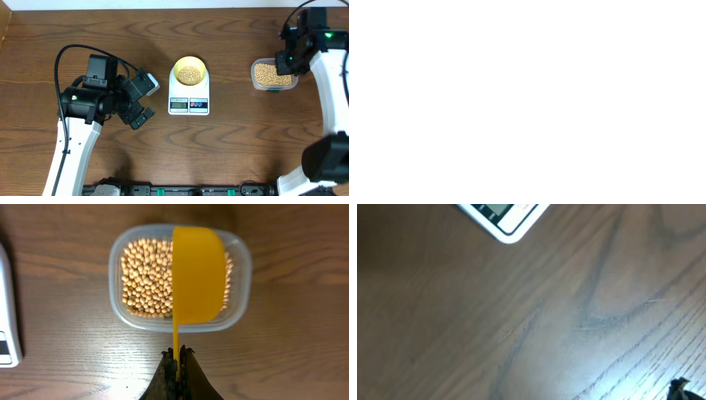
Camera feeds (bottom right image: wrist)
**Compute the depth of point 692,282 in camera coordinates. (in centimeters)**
Approx. 33.0 cm.

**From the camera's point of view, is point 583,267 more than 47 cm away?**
No.

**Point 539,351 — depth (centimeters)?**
Approx. 31.7 cm.

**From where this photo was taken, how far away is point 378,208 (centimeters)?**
Approx. 29.9 cm.

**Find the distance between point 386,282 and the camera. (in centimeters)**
Approx. 30.1 cm.

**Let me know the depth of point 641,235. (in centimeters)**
Approx. 32.4 cm.

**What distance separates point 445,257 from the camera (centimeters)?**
Approx. 30.6 cm.

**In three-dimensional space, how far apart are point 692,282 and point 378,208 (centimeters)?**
Approx. 26.3 cm.

